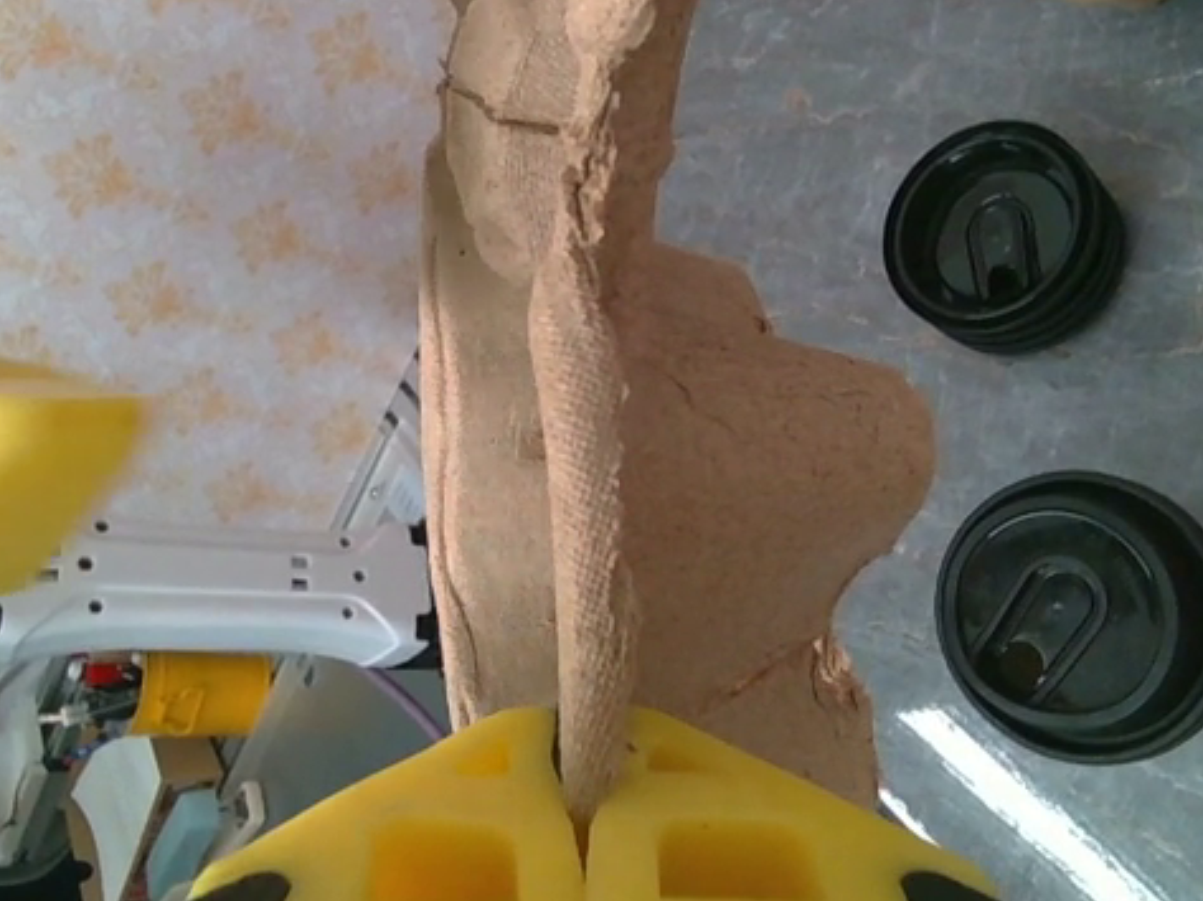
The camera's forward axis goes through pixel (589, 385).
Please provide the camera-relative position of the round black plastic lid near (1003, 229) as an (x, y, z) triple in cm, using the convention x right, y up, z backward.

(17.6, 6.6, -42.0)

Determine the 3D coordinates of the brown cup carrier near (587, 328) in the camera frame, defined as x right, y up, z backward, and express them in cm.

(0.0, 0.4, -7.4)

